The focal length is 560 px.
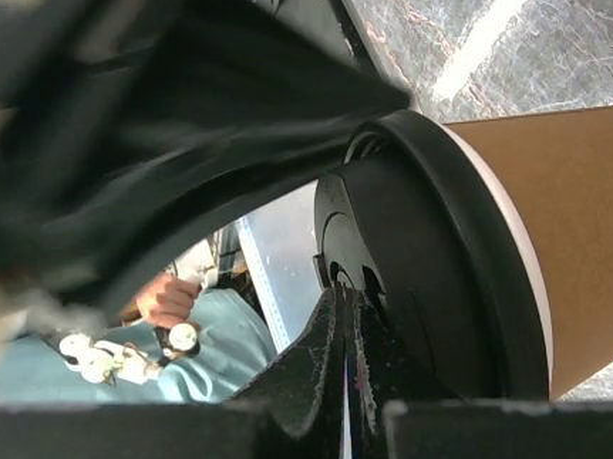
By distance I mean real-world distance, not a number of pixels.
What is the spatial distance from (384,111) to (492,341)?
92 mm

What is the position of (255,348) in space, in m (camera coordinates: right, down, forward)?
(-0.093, 0.224, 1.056)

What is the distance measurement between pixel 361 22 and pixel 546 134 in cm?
22.9

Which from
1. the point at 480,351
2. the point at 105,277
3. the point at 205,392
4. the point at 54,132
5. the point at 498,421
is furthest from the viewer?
the point at 205,392

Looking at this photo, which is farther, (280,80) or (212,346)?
(212,346)

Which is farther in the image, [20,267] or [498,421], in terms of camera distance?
[20,267]

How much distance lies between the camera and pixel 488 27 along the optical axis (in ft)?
0.74

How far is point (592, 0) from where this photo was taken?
0.572ft

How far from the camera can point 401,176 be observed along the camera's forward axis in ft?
0.39

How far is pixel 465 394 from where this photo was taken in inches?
4.13

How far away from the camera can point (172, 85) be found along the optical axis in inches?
6.13

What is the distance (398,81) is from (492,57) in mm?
84

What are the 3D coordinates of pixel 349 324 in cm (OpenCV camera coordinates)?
(0.9, 2.0, 11.8)

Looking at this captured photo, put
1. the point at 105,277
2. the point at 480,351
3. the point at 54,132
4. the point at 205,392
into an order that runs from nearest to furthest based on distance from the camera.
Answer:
1. the point at 480,351
2. the point at 54,132
3. the point at 105,277
4. the point at 205,392

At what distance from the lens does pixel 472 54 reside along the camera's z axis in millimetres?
241

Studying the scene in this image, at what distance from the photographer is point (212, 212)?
16.9 cm

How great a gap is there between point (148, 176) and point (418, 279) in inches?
2.83

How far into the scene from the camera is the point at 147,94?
15.1cm

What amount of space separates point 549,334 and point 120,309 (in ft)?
0.38

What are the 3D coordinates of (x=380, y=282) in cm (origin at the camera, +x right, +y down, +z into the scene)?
(1.5, 1.0, 11.0)

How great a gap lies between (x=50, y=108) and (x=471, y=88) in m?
0.18

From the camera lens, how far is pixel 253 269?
0.85m
